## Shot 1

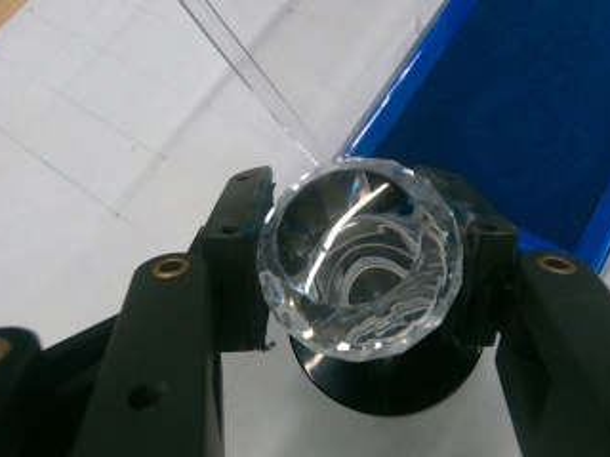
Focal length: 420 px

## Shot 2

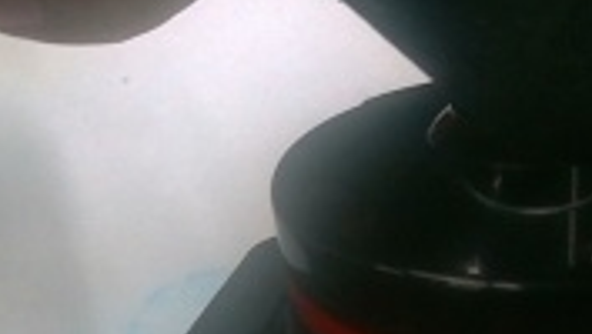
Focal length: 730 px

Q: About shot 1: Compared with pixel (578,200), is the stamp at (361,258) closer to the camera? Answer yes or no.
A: Yes.
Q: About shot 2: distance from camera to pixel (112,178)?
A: About 282 millimeters.
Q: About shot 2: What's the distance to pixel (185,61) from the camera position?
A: About 342 millimeters.
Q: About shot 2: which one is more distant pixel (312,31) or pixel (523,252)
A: Pixel (312,31).
